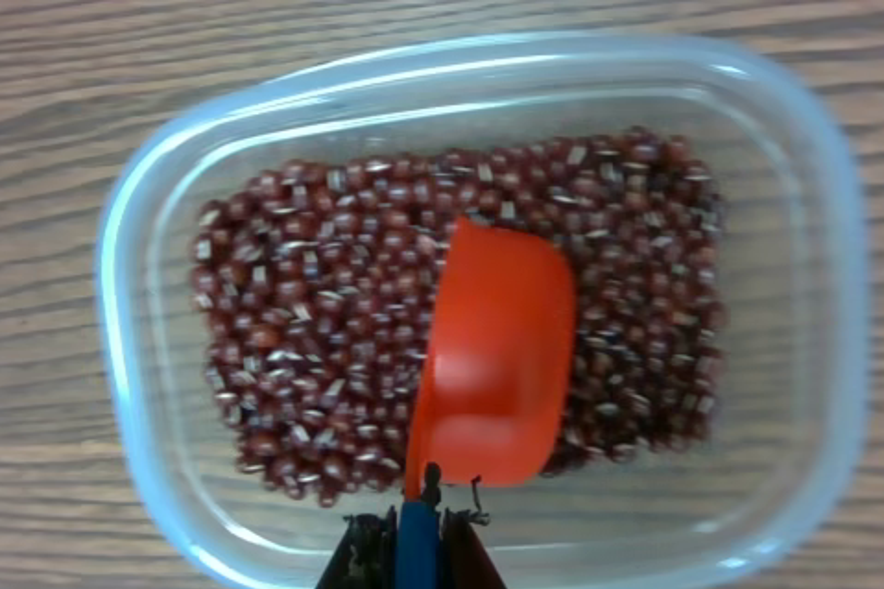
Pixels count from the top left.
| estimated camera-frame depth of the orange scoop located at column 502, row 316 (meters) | 0.123 |
